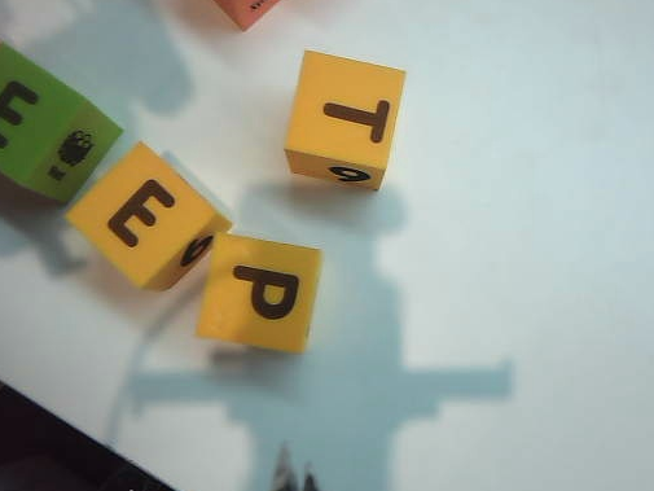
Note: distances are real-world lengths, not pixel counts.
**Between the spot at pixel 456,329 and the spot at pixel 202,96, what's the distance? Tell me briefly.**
19.4 cm or so.

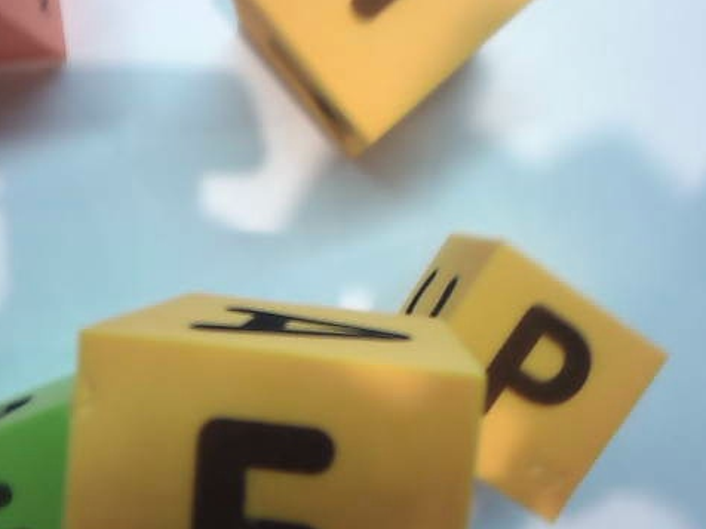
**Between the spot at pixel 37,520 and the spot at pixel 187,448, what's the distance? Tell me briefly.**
9.4 cm or so.

